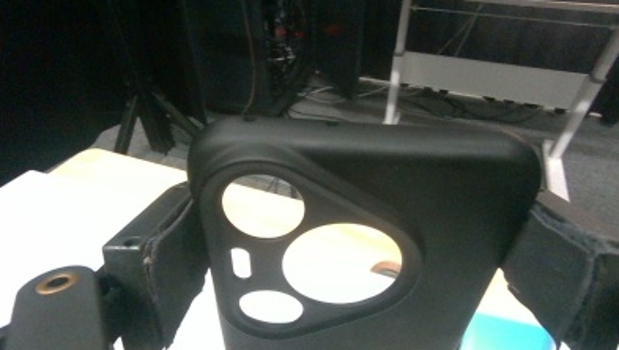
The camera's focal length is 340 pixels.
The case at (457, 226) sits 8 cm from the camera.
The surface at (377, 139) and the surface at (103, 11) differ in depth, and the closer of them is the surface at (377, 139).
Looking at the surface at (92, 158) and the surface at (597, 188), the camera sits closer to the surface at (92, 158).
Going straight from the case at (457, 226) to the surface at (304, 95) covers 205 cm.
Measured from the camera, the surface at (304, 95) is 207 cm away.
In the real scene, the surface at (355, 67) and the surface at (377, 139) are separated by 163 cm, point to point.
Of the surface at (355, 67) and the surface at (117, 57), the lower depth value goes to the surface at (117, 57).
